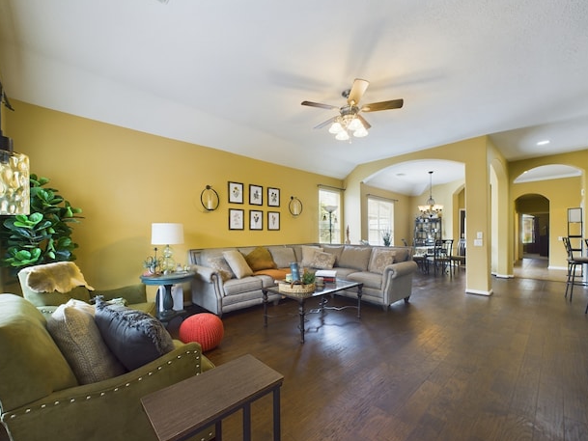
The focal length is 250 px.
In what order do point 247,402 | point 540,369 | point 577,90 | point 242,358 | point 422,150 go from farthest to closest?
1. point 422,150
2. point 577,90
3. point 540,369
4. point 242,358
5. point 247,402

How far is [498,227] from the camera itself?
21.2 feet

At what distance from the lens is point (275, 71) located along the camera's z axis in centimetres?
276

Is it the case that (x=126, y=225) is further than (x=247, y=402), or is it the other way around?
(x=126, y=225)

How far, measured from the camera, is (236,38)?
2.28 m

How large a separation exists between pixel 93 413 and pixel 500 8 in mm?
3628

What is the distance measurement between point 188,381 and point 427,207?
8.67 metres

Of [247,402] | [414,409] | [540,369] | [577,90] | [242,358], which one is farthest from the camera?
[577,90]

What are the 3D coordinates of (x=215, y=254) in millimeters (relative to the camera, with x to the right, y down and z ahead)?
(-1310, 565, 4139)

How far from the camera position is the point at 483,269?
4.61 meters

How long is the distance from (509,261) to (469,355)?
5.47 m

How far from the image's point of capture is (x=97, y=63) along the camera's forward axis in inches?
102

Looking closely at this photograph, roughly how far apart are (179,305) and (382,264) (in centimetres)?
334

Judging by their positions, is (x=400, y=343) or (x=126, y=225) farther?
(x=126, y=225)

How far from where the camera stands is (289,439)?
4.86 feet

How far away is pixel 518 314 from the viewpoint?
3.60 metres

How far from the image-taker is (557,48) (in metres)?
2.43

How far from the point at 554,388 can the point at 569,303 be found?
3224 millimetres

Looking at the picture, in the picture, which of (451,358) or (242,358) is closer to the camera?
(242,358)

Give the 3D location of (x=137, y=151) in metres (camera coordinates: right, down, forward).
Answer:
(-2.27, -1.01, 3.59)

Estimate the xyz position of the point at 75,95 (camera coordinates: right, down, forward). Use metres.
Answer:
(-2.60, -1.49, 2.94)

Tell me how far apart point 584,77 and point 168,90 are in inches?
195

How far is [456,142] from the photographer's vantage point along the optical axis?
4919 mm
